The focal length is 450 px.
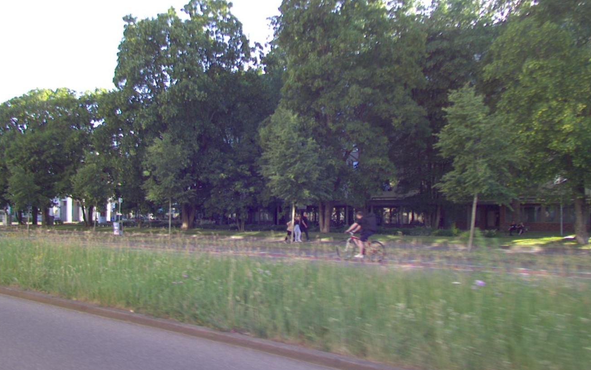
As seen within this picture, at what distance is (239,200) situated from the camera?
113ft

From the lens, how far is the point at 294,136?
78.5 ft

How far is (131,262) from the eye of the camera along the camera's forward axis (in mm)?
9568

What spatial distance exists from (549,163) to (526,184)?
3.45 m

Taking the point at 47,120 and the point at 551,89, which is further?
the point at 47,120

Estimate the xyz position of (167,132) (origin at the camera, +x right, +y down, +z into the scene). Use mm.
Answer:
(-9461, -3753, 32542)

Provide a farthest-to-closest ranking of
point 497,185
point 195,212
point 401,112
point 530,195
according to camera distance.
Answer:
point 195,212 → point 401,112 → point 530,195 → point 497,185

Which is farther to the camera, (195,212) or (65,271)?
(195,212)

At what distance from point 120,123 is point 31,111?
20.5 m

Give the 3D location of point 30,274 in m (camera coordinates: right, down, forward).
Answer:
(-5.06, 1.66, 8.03)

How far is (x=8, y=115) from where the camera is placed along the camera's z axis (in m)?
45.3

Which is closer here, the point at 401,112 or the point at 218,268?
the point at 218,268

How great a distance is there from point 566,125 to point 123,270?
1945 centimetres

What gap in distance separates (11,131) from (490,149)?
163ft

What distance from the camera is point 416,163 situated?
44.8 m

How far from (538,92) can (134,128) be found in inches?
989

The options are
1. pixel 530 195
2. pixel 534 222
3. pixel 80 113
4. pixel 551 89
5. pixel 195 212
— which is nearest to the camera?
pixel 551 89

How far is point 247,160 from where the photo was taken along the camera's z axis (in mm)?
35199

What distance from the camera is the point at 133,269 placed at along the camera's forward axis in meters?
8.24

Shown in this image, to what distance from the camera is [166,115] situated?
31.9 metres

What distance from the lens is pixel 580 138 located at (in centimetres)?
2052

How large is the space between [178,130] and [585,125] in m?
24.2

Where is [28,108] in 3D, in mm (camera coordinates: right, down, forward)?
(-29646, -8347, 47268)
